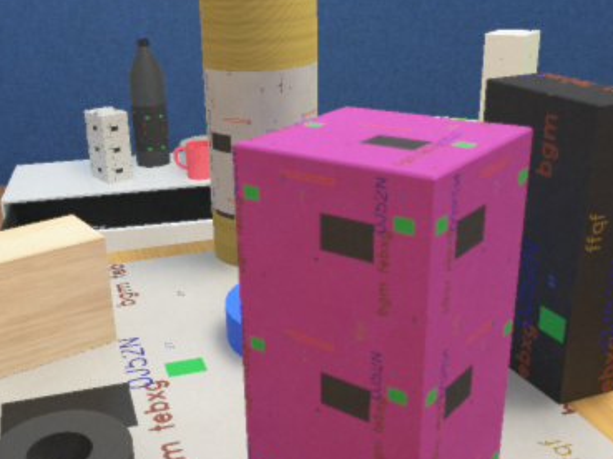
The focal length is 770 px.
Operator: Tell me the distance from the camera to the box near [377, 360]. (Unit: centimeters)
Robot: 23.7
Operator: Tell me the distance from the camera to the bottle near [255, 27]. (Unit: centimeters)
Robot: 54.7
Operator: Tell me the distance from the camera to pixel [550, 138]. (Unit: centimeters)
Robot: 40.7
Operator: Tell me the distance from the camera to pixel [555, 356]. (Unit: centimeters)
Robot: 42.8
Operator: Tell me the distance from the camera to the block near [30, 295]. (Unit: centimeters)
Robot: 45.3
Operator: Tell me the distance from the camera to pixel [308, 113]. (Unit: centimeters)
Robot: 58.8
